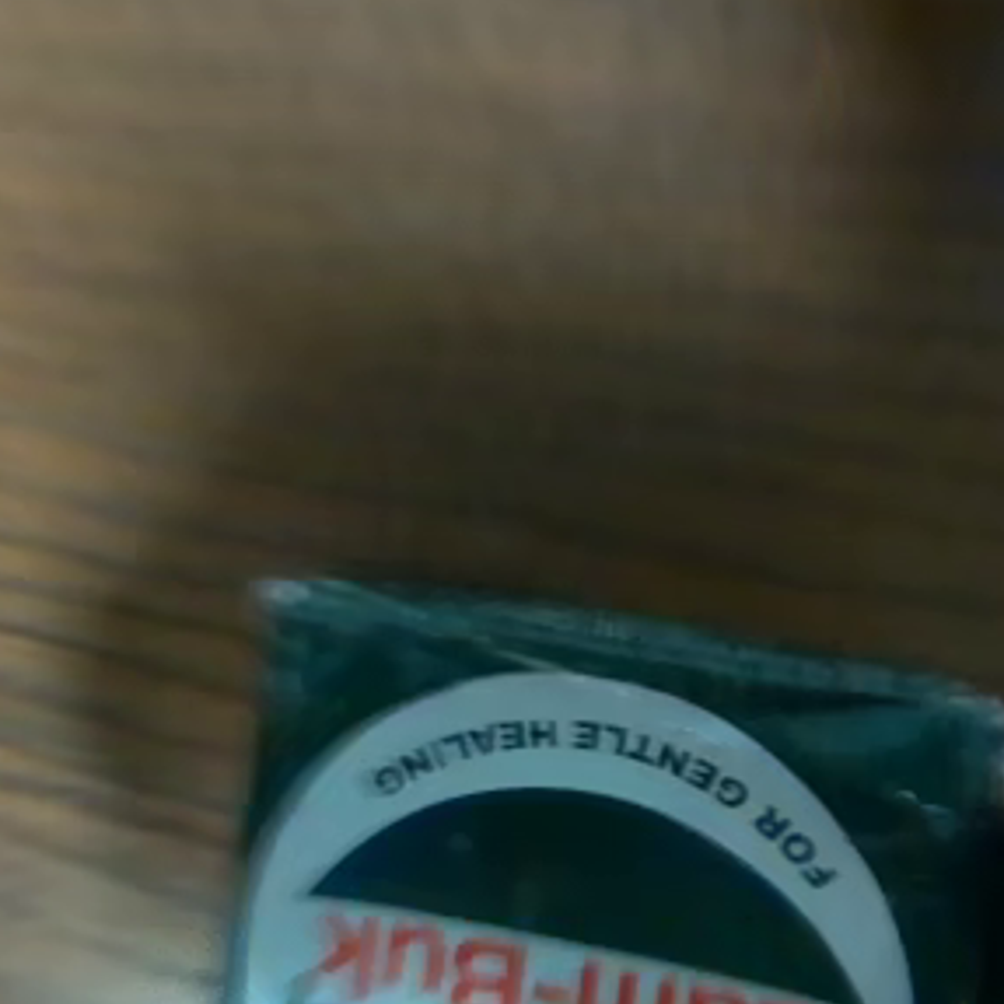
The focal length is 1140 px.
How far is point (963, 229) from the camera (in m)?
0.114
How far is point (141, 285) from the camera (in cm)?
13.4
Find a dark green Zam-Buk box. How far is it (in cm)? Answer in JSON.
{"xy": [606, 946], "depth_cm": 8.7}
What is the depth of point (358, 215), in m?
0.129
